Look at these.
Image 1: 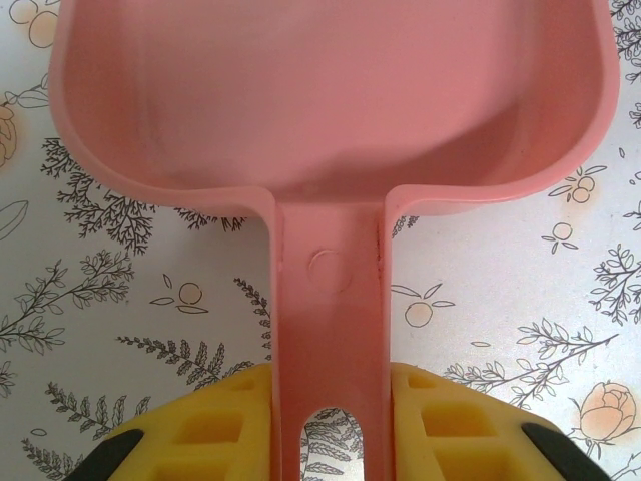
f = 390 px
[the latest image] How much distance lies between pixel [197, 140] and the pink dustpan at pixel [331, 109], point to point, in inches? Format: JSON {"estimate_in": 1.7}
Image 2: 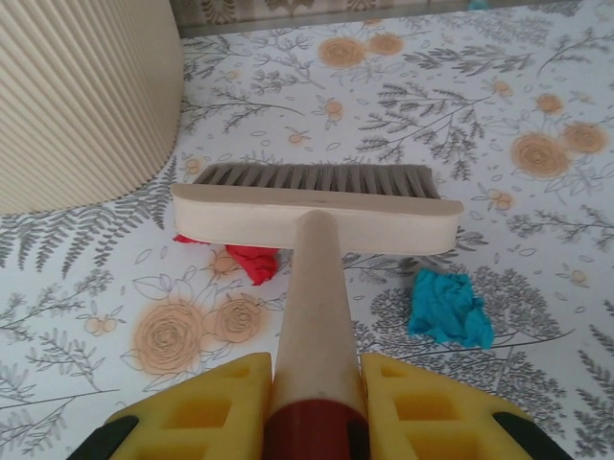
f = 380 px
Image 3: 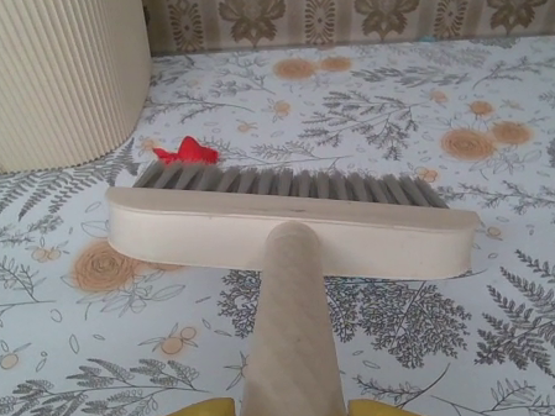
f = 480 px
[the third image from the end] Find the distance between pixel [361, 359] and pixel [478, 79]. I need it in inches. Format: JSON {"estimate_in": 3.6}
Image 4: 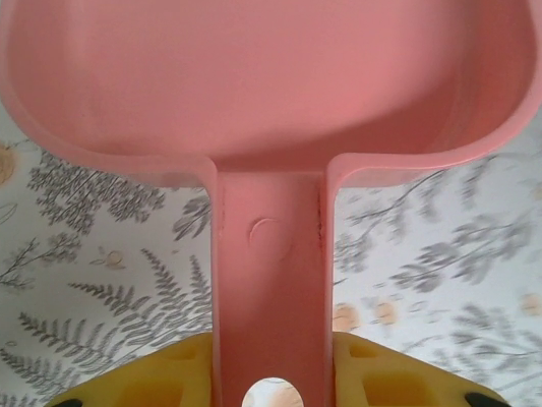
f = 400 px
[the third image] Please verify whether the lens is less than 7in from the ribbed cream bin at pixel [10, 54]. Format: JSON {"estimate": false}
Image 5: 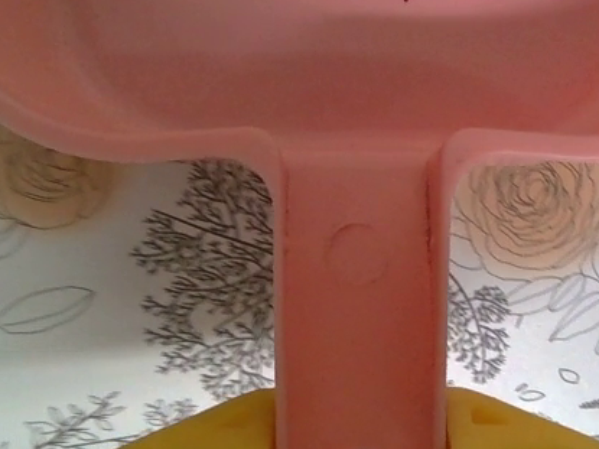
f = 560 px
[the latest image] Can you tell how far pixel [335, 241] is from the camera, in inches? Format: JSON {"estimate_in": 3.1}
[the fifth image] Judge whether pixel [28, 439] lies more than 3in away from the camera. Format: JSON {"estimate": true}
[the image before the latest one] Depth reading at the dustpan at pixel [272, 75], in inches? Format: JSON {"estimate_in": 4.7}
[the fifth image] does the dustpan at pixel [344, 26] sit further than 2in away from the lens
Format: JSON {"estimate": true}
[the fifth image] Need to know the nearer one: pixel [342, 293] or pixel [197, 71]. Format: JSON {"estimate": "pixel [342, 293]"}
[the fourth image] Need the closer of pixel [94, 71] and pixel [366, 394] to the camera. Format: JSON {"estimate": "pixel [366, 394]"}
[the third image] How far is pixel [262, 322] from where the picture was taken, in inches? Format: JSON {"estimate_in": 4.6}
